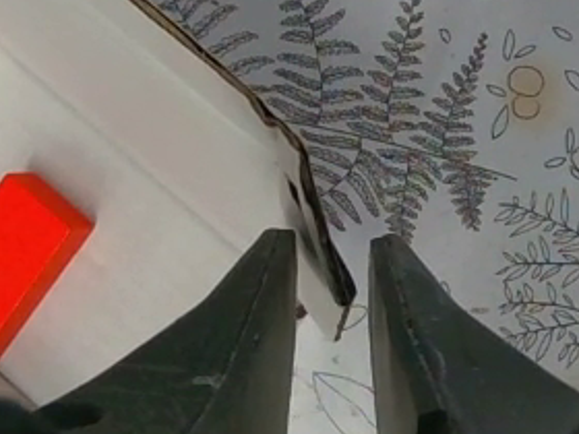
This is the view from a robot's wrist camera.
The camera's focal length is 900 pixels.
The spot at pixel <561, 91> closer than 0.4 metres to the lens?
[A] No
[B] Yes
[B] Yes
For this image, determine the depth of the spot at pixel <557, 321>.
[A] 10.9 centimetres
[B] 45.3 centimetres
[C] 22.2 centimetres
[C] 22.2 centimetres
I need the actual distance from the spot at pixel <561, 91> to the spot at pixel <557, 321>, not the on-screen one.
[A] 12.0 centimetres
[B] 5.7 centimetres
[B] 5.7 centimetres
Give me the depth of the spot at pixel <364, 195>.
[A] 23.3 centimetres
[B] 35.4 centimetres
[A] 23.3 centimetres
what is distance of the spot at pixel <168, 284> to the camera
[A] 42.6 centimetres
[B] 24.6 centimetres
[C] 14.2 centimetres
[B] 24.6 centimetres
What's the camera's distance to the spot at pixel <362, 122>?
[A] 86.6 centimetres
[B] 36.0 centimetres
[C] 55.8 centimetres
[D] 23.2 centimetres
[D] 23.2 centimetres
